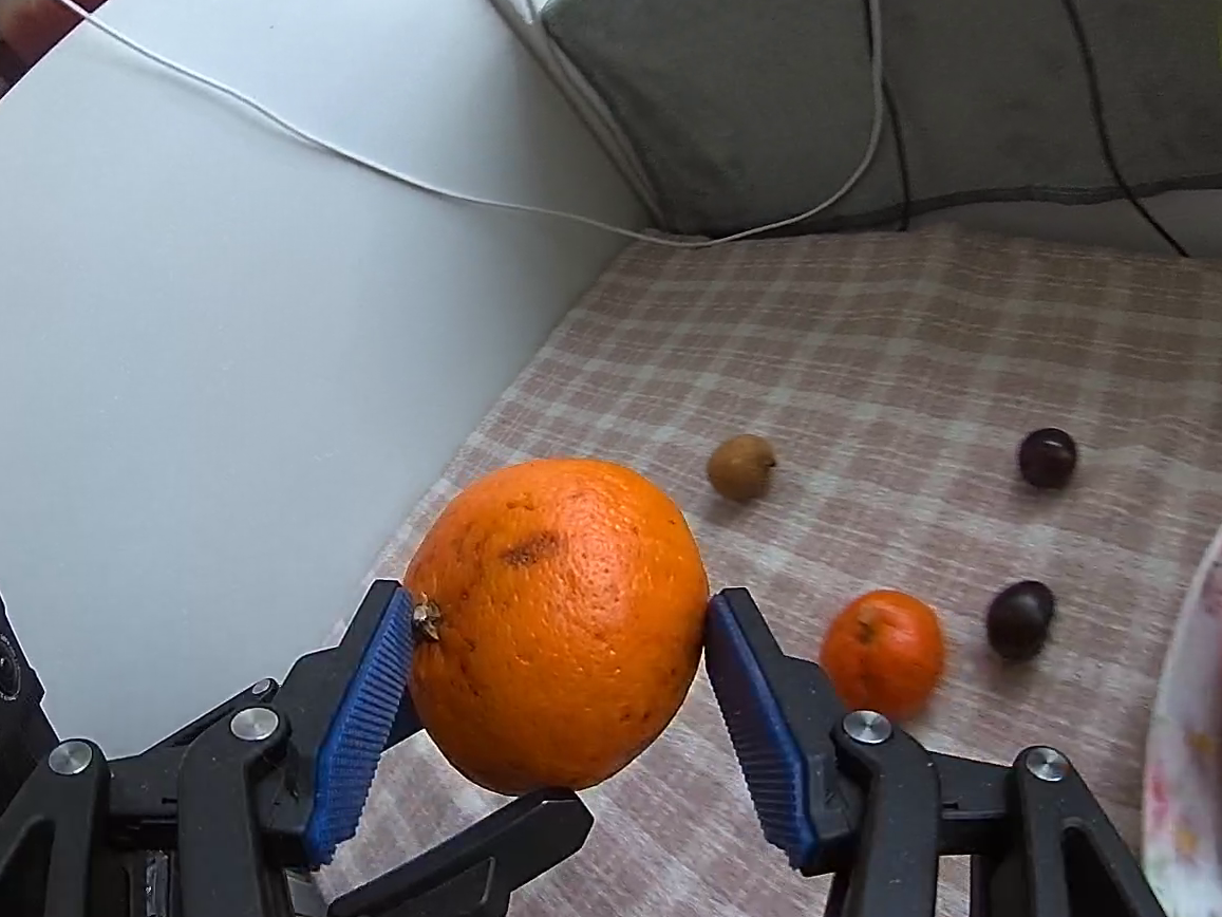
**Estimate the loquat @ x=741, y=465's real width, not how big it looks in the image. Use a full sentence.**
The true width of the loquat @ x=741, y=465 is 3.0 cm.

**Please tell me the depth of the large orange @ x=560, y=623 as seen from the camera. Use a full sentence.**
Looking through the camera, the large orange @ x=560, y=623 is about 10.3 cm away.

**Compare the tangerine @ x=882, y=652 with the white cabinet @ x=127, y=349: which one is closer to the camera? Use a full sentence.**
Of the tangerine @ x=882, y=652 and the white cabinet @ x=127, y=349, the shallower in depth is the tangerine.

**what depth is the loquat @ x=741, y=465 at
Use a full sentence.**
The distance from the camera to the loquat @ x=741, y=465 is 27.8 cm.

